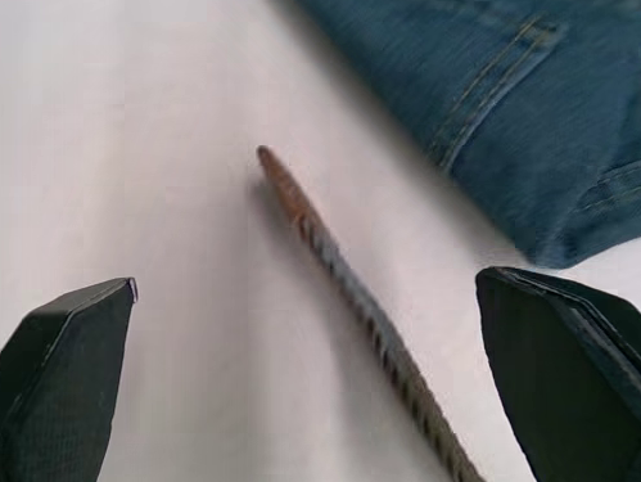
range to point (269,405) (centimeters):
14.5
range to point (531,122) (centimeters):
15.2
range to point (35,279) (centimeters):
15.9
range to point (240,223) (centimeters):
16.7
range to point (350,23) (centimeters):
18.4
